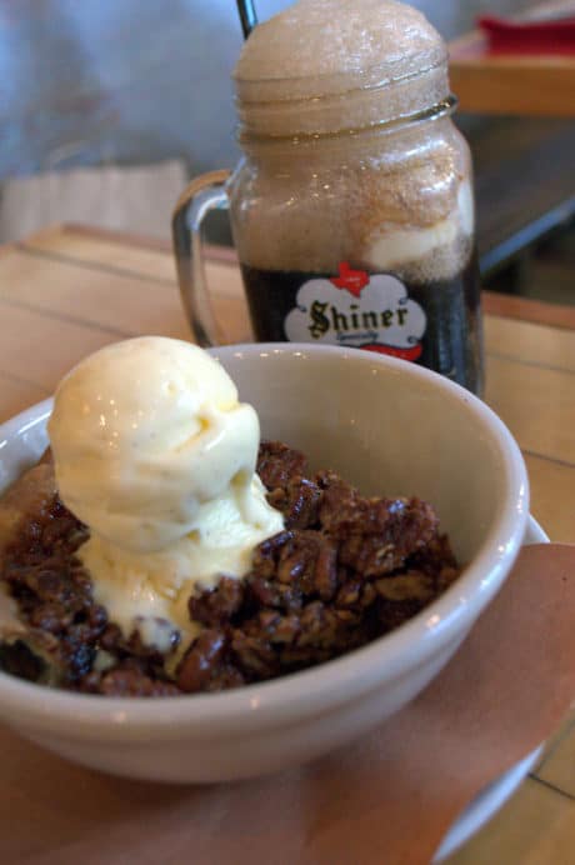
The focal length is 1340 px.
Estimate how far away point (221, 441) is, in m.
0.351
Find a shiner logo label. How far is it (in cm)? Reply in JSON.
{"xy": [358, 314], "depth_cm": 43.4}
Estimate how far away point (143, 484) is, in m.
0.343
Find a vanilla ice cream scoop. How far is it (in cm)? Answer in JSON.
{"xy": [159, 476], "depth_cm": 34.4}
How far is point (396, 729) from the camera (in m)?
0.341
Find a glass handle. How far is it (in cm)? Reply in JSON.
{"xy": [194, 254], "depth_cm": 50.4}
